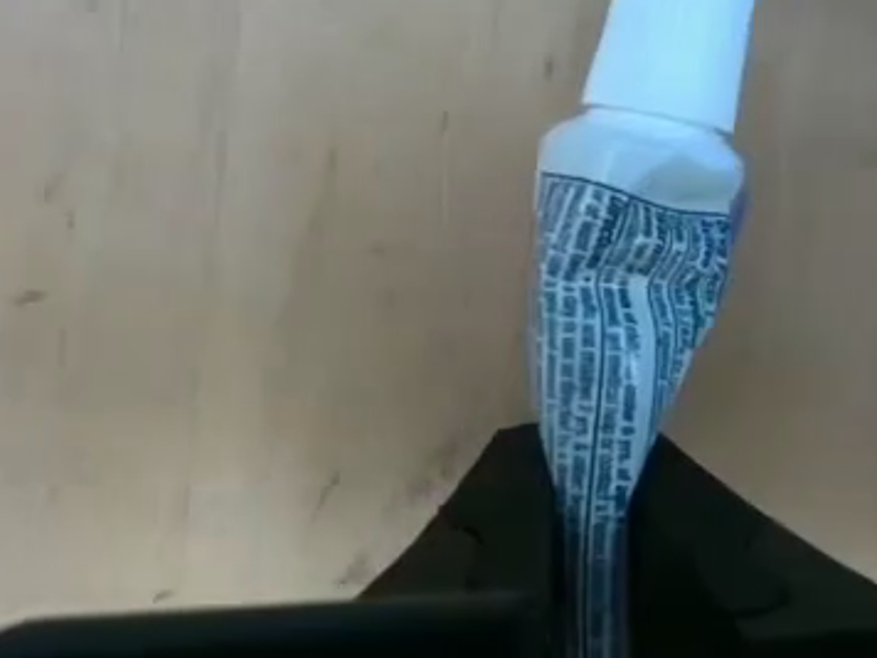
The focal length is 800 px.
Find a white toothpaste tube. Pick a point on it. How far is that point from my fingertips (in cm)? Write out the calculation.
Where the fingertips would meet: at (577, 446), depth ≈ 11.0 cm
White toothpaste tube: at (641, 166), depth ≈ 7.8 cm
Ahead = object depth - fingertip depth = 7.8 - 11.0 = -3.2 cm
Right of the fingertips ≈ 0.3 cm
Down from the fingertips ≈ -3.3 cm
Distance = sqrt(ahead^2 + right^2 + down^2) = sqrt((-3.2)^2 + 0.3^2 + (-3.3)^2) = 4.6 cm
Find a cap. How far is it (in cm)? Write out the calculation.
Position in the image: (676, 35)
Edges: (606, 18), (746, 46)
Apparent size = sqrt((746 - 606)^2 + (46 - 18)^2) = 143 px
Actual size ≈ 1.4 cm
Depth = focal length * actual size / apparent size = 800 * 1.4 / 143 = 7.8 cm
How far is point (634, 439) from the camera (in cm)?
8.0
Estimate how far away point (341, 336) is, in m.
0.095
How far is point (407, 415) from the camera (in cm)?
9.9
